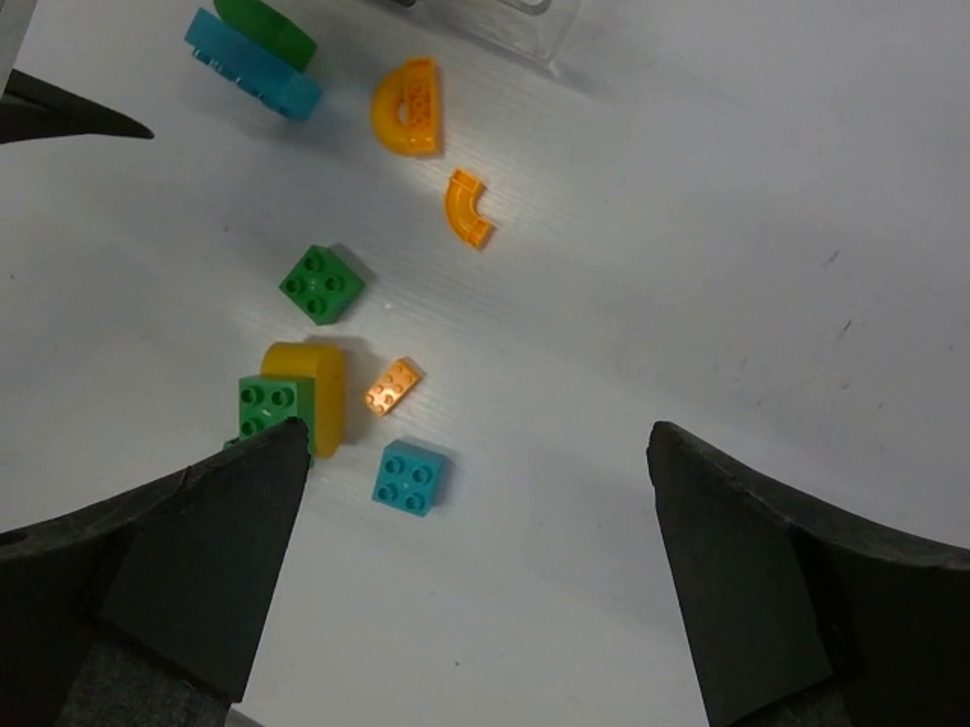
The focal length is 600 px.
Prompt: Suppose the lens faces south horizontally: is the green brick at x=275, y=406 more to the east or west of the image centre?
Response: east

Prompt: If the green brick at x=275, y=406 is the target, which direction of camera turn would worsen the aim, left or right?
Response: right

